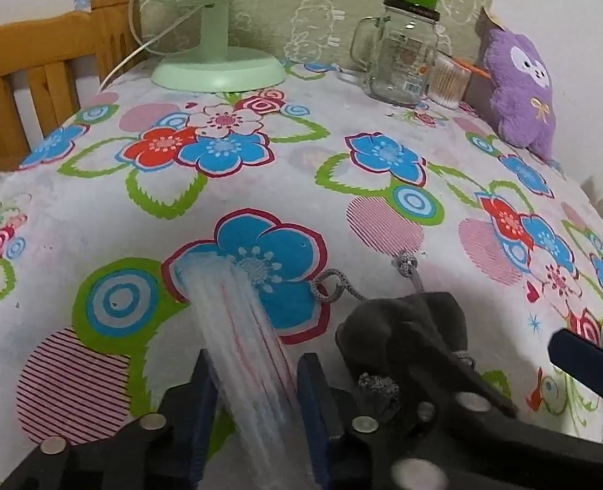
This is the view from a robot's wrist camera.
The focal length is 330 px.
How far does the camera sit from point (x=517, y=382), in centimeters? Tell me briefly. Answer: It's about 14.6 cm away.
I wonder if point (x=393, y=304) is further away from the camera than point (x=491, y=60). Answer: no
Which sits closer to the camera, point (x=242, y=345) or point (x=227, y=4), in this frame? Tell me briefly. Answer: Point (x=242, y=345), by the look of it.
How distant is point (x=393, y=304) from point (x=242, y=345), in centimeters? Tell me briefly. Answer: Looks like 5.7 cm.
Under 9 cm from the camera, point (x=353, y=248)? Answer: no
Estimate how far from the lens point (x=483, y=296) is. I need it in centimeters. Tell me briefly. Answer: Depth: 18.6 cm.
What's the straight distance from point (x=483, y=296) over to point (x=353, y=248), in centimeters? Tell me briefly. Answer: roughly 9.0 cm
